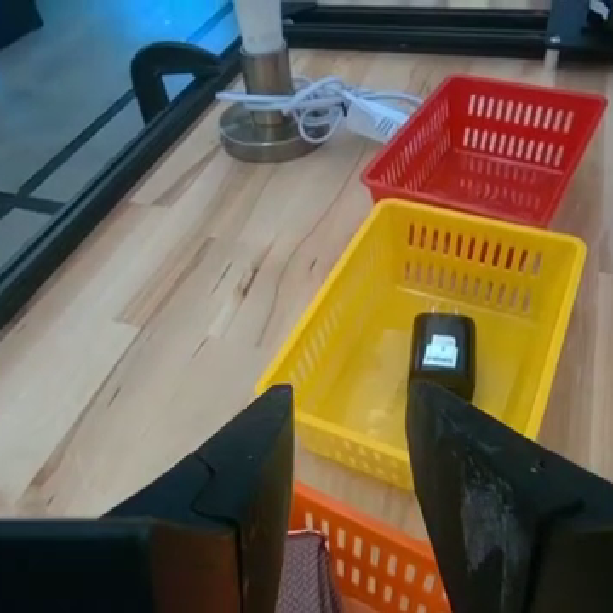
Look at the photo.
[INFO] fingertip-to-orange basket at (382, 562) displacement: Right 1.8 cm; down 10.1 cm; forward 6.2 cm
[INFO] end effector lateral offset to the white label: Right 5.5 cm
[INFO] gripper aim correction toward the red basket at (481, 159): Right 12.5 cm; up 2.1 cm
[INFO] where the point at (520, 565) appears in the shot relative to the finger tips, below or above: Below
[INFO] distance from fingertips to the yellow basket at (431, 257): 22.4 cm
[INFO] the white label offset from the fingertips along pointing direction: 14.8 cm
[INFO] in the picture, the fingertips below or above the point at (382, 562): Above
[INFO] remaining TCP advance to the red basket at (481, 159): 34.7 cm
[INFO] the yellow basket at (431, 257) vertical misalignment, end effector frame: Down 2.4 cm
